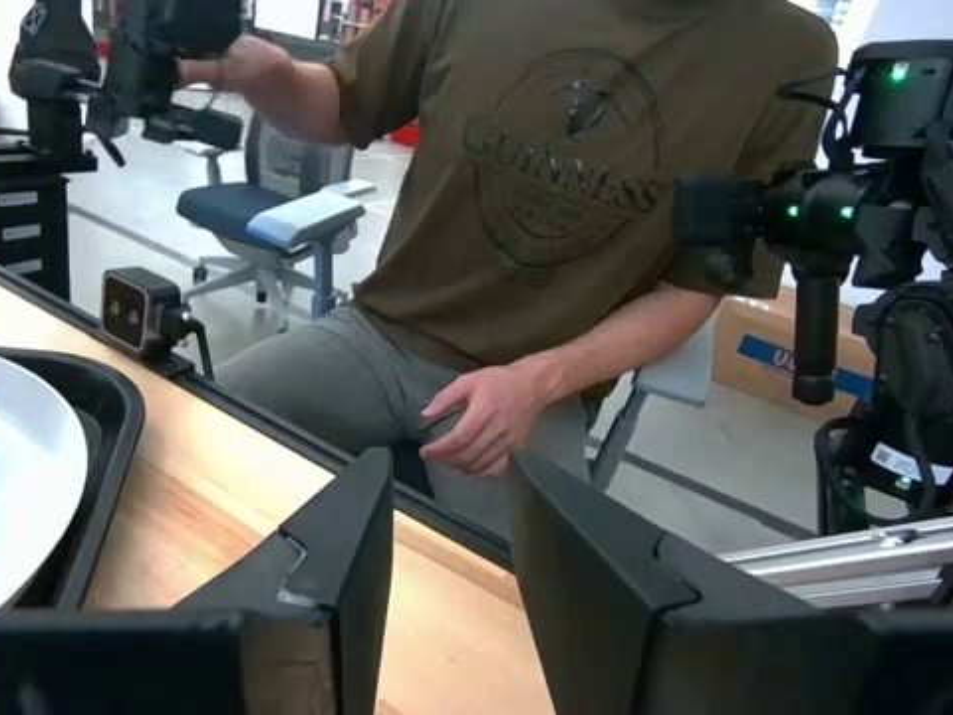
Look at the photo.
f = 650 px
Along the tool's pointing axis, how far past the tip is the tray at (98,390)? It's 23.7 centimetres.
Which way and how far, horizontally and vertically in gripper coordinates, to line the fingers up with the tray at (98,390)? It's 17.7 centimetres to the left and 8.2 centimetres down.
